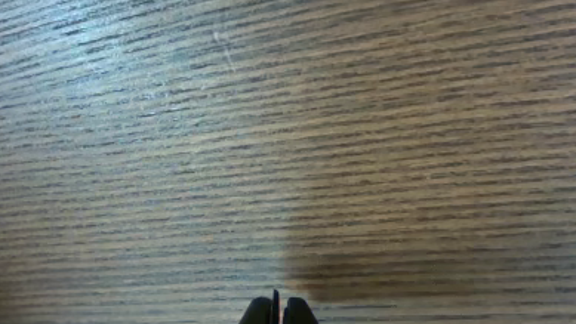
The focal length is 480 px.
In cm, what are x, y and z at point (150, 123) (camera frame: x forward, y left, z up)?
(10.8, 3.1, 0.9)

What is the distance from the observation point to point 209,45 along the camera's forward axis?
0.100 metres

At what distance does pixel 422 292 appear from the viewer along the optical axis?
103mm

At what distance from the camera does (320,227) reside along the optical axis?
0.344 ft

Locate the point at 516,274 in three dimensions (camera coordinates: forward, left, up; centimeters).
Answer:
(9.7, -4.6, -2.2)

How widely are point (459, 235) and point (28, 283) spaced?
0.368ft

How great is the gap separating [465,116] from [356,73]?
0.022m

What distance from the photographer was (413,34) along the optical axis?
0.293 ft

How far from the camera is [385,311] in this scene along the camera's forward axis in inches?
4.20

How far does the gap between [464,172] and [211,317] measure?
0.226ft

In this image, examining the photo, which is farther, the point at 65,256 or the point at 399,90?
the point at 65,256

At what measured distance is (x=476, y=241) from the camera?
9.7 cm

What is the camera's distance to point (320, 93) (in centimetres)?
9.7

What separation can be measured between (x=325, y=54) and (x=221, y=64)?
0.072 feet

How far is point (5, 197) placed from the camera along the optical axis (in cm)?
12.5

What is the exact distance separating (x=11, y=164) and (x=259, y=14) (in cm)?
7.7

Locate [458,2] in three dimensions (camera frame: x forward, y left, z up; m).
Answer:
(0.086, -0.031, 0.029)

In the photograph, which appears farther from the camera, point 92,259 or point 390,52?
point 92,259

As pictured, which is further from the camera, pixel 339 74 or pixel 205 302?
pixel 205 302

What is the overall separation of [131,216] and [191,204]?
0.017 m

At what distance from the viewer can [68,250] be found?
12.4 centimetres
